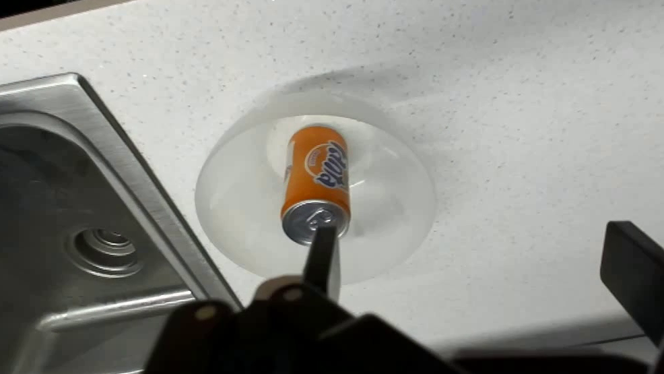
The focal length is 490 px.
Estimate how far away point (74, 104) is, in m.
0.425
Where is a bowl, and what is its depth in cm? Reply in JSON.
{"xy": [394, 210], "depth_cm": 48.7}
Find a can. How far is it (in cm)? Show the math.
Location: (317, 160)
Edges: (285, 186), (349, 183)
Size in pixels = sqrt((349 - 285)^2 + (186 - 183)^2) = 64 px
Actual size: about 5.2 cm
Depth = focal length * actual size / size in pixels = 490 * 5.2 / 64 = 39.8 cm
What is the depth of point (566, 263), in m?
0.621
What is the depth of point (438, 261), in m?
0.602
